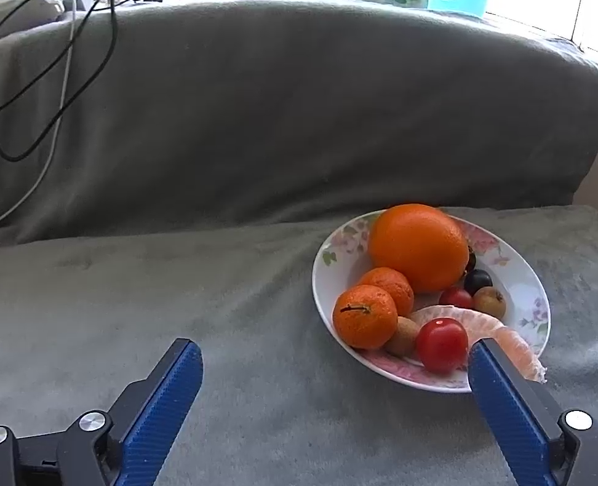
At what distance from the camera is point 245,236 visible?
1.090 feet

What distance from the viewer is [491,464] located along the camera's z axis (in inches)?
6.84

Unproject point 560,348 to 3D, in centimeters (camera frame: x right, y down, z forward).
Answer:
(20.3, 8.4, 23.7)

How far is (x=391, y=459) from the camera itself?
0.184m

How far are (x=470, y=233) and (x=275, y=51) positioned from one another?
22.7 centimetres

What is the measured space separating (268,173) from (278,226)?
5.2 centimetres

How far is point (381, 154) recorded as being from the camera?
1.164ft

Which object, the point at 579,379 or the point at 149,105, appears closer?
the point at 579,379

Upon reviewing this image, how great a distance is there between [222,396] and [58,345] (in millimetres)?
130

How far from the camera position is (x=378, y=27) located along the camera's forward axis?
279 mm

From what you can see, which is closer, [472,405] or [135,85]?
[472,405]

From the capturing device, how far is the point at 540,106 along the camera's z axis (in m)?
0.337

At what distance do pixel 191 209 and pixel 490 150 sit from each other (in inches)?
12.62

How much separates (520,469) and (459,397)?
0.166m

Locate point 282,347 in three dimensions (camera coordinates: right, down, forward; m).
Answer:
(-0.012, 0.069, 0.246)

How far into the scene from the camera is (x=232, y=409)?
20.9 cm

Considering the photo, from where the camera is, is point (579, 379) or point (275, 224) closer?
point (579, 379)

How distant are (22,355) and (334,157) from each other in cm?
32.0

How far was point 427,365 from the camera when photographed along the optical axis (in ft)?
0.673

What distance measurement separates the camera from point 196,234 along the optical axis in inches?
12.99

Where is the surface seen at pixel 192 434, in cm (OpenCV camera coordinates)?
(-6.4, 11.0, 19.4)

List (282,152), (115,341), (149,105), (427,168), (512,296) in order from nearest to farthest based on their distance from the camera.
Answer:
(115,341) < (512,296) < (149,105) < (282,152) < (427,168)

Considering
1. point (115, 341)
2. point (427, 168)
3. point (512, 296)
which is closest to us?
point (115, 341)
